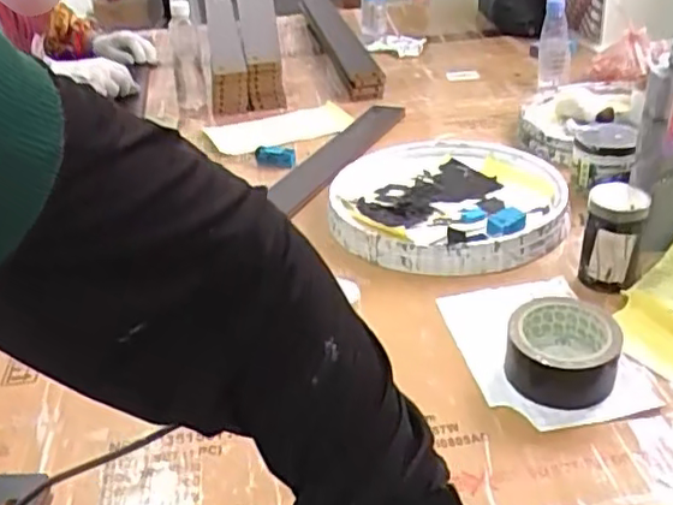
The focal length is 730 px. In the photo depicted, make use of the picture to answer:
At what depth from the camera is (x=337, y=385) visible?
0.32 metres

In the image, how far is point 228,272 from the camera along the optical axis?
11.58 inches

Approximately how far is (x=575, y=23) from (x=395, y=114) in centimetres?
33.3

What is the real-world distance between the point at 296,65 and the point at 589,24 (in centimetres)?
49.9

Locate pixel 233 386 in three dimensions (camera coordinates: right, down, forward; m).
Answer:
(-0.044, 0.058, 0.313)

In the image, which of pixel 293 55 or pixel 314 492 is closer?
pixel 314 492

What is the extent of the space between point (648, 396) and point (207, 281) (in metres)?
0.48

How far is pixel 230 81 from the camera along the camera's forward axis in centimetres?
113.3

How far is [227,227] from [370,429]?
110 millimetres

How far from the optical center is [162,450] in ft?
2.00

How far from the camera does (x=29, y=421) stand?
63.8cm

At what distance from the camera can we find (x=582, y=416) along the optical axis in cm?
61.1

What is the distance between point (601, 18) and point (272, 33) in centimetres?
56.9

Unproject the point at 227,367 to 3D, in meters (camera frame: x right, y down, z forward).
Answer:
(-0.046, 0.048, 0.306)

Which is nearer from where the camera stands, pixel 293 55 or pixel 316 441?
pixel 316 441

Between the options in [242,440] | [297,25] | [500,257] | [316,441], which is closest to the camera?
[316,441]

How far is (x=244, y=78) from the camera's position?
111.9 cm

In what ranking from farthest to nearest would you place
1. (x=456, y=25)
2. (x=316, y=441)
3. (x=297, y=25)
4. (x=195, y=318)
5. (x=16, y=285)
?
1. (x=297, y=25)
2. (x=456, y=25)
3. (x=316, y=441)
4. (x=195, y=318)
5. (x=16, y=285)

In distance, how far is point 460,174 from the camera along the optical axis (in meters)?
0.89

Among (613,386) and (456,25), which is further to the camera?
(456,25)

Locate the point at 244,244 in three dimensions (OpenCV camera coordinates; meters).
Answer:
(-0.038, -0.003, 0.299)

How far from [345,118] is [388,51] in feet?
0.72

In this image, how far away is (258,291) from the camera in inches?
11.72
